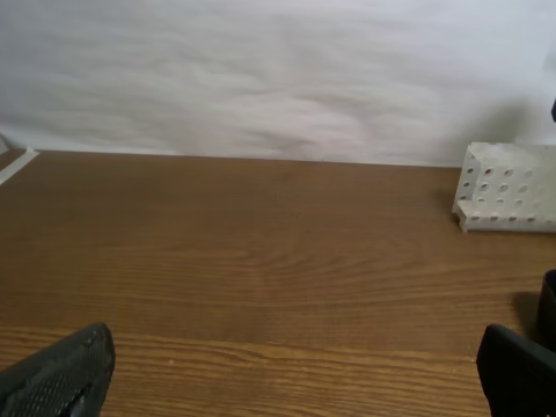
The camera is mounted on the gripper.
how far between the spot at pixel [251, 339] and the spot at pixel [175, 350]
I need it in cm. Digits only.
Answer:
6
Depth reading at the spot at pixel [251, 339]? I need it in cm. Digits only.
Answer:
31
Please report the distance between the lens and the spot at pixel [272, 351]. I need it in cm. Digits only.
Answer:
30
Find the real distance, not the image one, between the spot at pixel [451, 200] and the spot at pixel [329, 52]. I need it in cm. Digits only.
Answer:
28
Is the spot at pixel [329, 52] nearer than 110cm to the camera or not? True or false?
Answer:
True
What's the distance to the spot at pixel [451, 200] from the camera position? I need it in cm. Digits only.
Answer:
51
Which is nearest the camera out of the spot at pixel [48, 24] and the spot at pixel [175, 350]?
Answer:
spot at pixel [175, 350]
